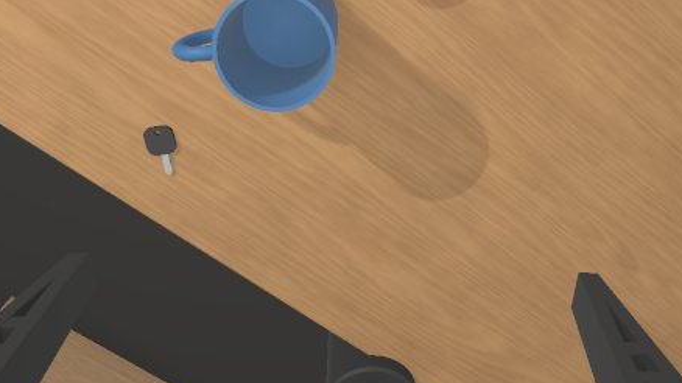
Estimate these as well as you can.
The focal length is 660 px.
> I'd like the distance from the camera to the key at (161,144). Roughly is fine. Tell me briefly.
Somewhere near 554 millimeters.
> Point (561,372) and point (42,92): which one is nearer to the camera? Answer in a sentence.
The nearer one is point (42,92).
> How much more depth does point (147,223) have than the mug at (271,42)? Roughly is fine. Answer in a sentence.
My estimate is 1031 millimeters.
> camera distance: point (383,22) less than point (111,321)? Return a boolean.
true
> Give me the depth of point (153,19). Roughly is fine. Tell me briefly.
Roughly 517 millimeters.
